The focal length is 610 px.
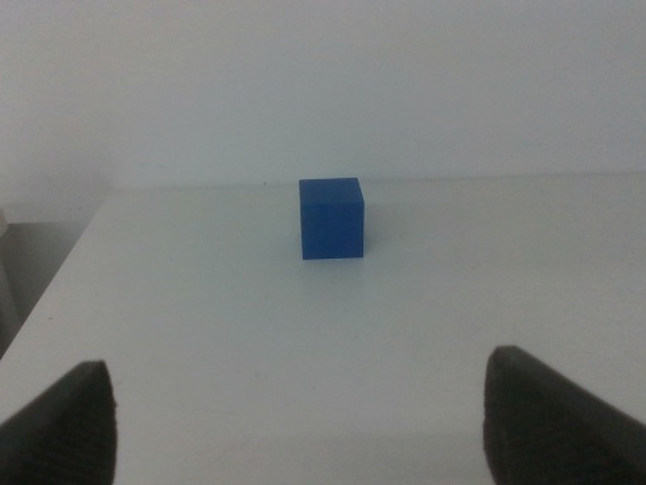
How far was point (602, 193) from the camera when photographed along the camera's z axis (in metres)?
0.604

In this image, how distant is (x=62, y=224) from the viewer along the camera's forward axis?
671 millimetres

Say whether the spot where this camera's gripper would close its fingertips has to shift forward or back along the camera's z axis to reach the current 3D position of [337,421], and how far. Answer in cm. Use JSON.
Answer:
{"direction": "forward", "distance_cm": 22.3}

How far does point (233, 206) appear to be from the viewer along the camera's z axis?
24.00 inches

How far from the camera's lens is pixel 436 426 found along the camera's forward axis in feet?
1.106

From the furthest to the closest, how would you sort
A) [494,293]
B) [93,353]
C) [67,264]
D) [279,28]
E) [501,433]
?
[279,28], [67,264], [494,293], [93,353], [501,433]

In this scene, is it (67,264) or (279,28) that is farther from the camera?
(279,28)

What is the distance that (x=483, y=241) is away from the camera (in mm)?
526

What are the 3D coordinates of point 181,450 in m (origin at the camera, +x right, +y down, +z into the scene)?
(-0.076, 0.112, 0.325)

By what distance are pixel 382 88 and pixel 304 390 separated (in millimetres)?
340

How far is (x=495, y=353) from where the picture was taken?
0.378 ft

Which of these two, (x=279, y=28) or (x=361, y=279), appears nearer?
(x=361, y=279)

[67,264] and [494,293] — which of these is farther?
[67,264]

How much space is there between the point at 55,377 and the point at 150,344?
0.203ft

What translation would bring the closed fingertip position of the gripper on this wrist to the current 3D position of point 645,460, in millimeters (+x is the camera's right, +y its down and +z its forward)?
(42, -2, -41)

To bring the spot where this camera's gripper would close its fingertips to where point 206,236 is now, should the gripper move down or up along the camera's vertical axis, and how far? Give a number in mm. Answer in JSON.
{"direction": "up", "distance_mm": 35}

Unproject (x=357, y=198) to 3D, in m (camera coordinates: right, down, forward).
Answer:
(0.027, -0.035, 0.486)

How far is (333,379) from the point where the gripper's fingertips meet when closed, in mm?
261

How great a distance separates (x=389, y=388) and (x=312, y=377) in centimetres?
4.7

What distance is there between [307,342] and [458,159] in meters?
0.308

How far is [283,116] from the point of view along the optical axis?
611mm

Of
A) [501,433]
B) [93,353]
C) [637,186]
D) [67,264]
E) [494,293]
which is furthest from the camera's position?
[637,186]

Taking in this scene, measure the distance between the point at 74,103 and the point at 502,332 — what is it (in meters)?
0.463

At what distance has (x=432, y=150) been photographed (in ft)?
2.053

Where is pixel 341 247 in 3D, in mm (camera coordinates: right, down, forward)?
(15, 4, 501)

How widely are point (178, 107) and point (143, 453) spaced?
38.1cm

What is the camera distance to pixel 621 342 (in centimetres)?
39.8
